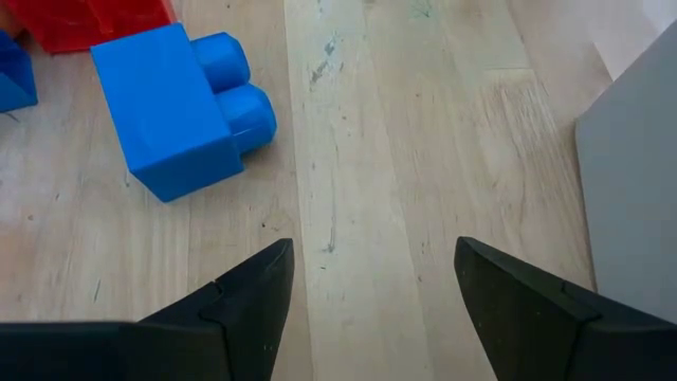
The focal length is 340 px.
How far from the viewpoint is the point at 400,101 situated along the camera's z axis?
18.2cm

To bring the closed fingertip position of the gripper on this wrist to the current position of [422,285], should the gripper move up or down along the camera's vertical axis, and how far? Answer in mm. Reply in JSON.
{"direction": "down", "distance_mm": 22}

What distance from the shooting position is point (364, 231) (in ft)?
0.506

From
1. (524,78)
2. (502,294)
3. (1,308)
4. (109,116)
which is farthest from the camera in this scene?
(524,78)

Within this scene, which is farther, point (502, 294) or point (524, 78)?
point (524, 78)

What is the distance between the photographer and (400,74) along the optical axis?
0.189 metres

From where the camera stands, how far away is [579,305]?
6.2cm

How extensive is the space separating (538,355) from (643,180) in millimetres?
103

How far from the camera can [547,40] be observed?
0.208m

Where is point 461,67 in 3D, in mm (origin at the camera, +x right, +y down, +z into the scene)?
(70, -71, 195)

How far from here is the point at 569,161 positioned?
0.177 m

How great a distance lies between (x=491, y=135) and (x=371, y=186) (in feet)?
0.235

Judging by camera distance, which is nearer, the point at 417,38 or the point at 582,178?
the point at 582,178

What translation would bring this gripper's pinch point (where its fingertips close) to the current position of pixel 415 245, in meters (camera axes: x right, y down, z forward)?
(0.023, 0.005, 0.045)

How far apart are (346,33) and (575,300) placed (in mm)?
178

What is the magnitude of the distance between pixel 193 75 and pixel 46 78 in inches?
3.59

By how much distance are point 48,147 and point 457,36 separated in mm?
222

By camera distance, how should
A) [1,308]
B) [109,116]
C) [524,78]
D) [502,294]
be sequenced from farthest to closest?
[524,78]
[109,116]
[1,308]
[502,294]

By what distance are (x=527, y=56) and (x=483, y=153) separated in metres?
0.077

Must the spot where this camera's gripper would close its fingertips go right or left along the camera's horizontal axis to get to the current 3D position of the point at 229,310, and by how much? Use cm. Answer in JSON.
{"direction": "left", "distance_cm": 3.1}

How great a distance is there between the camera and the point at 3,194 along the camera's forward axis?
146 mm

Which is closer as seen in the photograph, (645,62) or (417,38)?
(645,62)

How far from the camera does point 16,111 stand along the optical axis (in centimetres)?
16.1

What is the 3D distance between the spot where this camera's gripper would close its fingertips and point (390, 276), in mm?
44

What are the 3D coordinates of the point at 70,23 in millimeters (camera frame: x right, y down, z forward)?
(-130, -81, 163)

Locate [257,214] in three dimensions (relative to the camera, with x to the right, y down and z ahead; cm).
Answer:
(-3.7, 1.0, 15.3)

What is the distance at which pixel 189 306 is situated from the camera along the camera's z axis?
63 millimetres
